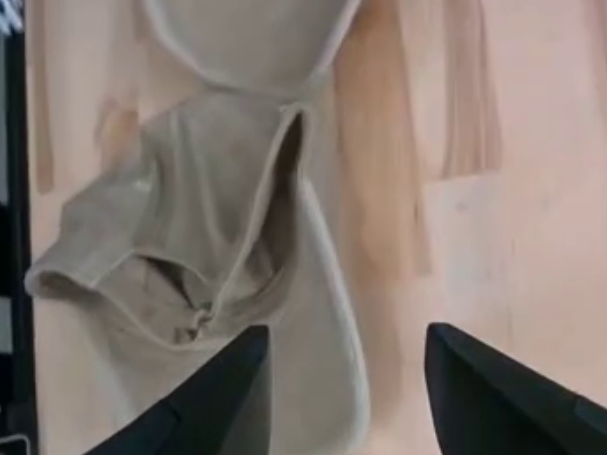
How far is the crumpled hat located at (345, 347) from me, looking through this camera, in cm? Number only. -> 31.1
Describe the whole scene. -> A rumpled grayish-tan cloth item, possibly a hat, rests on a pale wooden surface with planks of differing shades. Two dark gripper fingers reach in from the bottom of the view, and something dark runs along the left edge. The image is a little blurry.
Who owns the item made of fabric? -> The photo can't tell us who owns it.
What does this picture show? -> A crumpled piece of grayish-tan fabric, which looks like a hat, lies on a light wooden surface in front of two dark gripper fingers.
